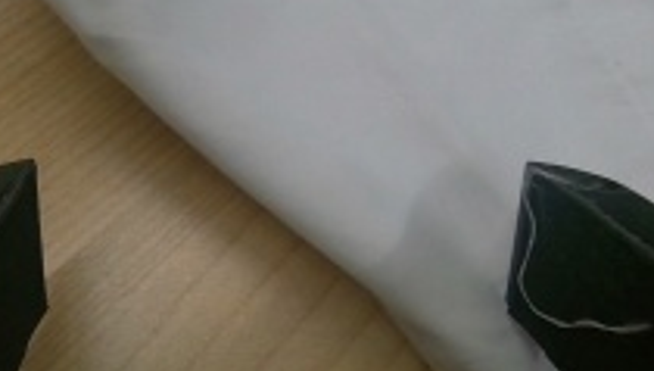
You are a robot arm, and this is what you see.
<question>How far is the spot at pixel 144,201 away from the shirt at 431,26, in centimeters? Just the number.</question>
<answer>6.8</answer>
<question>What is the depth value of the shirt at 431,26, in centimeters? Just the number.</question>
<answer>14.1</answer>
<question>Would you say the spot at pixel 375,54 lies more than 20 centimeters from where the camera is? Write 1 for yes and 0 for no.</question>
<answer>0</answer>
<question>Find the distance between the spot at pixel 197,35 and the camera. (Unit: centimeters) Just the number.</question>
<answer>12.5</answer>
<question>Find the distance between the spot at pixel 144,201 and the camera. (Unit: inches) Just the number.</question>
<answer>4.7</answer>
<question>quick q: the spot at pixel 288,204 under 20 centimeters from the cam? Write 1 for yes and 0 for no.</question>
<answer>1</answer>
